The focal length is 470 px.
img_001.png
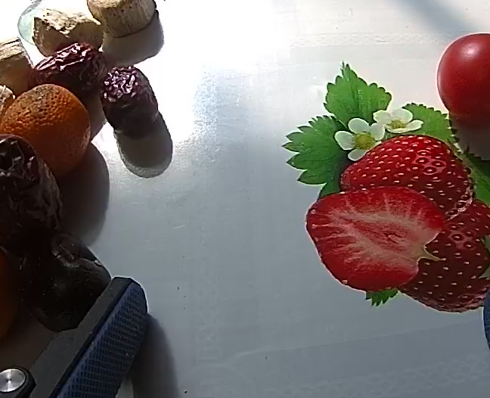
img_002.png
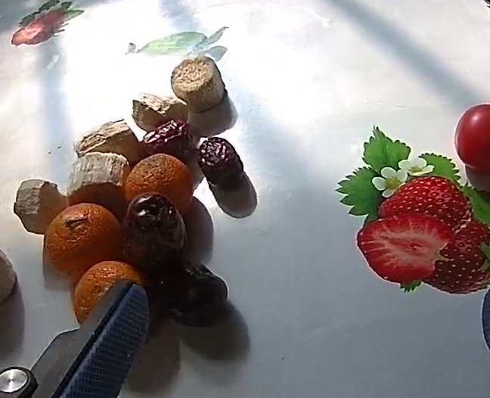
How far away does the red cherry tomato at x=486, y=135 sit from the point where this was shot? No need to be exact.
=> 7 inches.
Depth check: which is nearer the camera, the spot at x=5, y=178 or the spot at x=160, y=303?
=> The spot at x=160, y=303.
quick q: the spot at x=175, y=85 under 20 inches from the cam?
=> Yes.
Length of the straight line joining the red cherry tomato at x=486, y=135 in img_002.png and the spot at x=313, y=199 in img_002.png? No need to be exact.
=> 3 inches.
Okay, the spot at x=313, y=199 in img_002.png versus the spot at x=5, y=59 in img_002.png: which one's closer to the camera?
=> The spot at x=313, y=199 in img_002.png.
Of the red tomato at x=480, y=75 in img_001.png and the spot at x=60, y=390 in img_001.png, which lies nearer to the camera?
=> The spot at x=60, y=390 in img_001.png.
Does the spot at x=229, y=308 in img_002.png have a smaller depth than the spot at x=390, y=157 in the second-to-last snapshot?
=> No.
